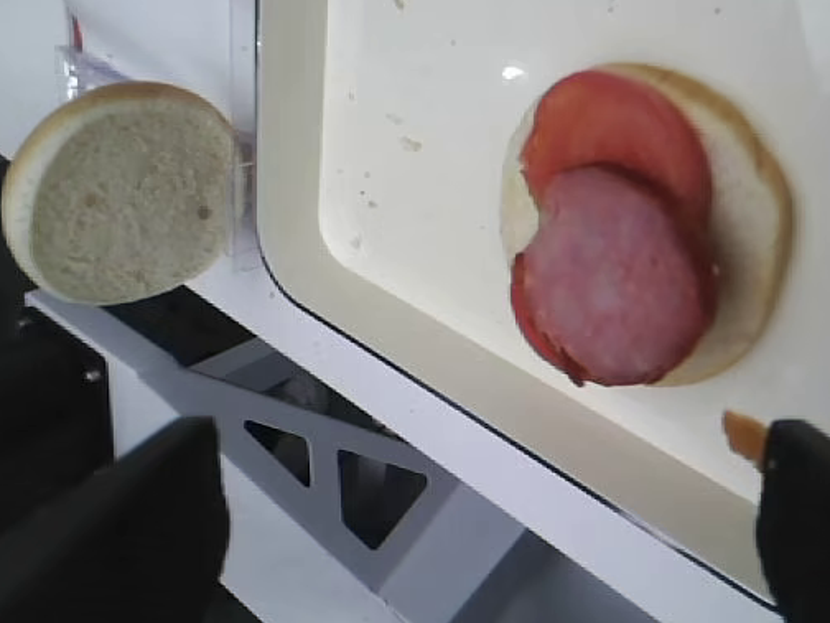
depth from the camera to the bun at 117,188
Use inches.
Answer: Depth: 12.0 inches.
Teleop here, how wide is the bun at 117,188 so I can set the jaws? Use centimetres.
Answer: Close to 8.4 centimetres.
